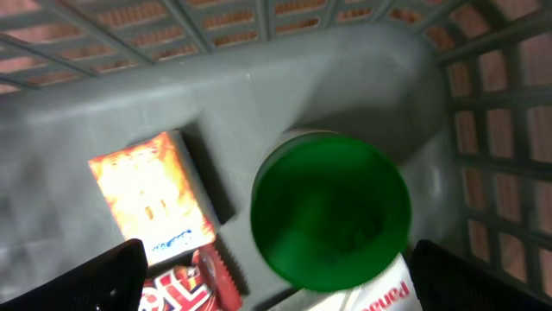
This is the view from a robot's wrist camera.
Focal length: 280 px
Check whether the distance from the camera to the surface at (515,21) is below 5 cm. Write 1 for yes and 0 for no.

0

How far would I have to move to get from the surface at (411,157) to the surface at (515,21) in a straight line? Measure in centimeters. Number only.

9.2

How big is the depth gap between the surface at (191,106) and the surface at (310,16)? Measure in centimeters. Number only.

3.8

